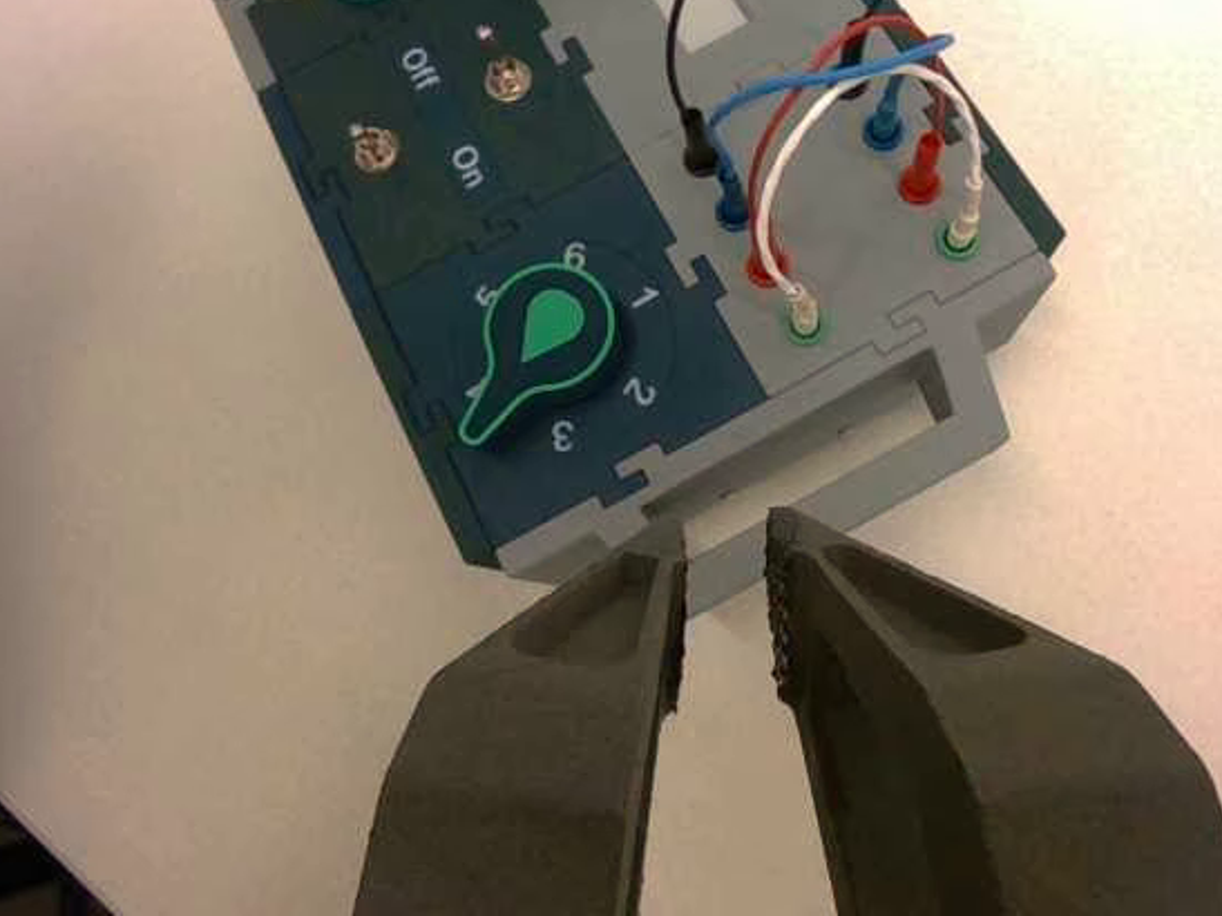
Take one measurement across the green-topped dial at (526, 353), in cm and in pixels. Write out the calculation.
Actual span ≈ 3.7 cm
Edge pixels: (494, 296), (549, 393)
Span in the image = sqrt((549 - 494)^2 + (393 - 296)^2) = 112 px
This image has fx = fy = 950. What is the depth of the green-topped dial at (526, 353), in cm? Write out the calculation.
Depth = focal length * actual span / span in the image = 950 * 3.7 / 112 = 31.4 cm
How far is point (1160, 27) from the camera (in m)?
0.409
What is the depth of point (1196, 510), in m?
0.358
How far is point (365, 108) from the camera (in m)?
0.350
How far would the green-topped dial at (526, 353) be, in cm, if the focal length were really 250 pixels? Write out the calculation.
Depth = focal length * actual span / span in the image = 250 * 3.7 / 112 = 8.3 cm
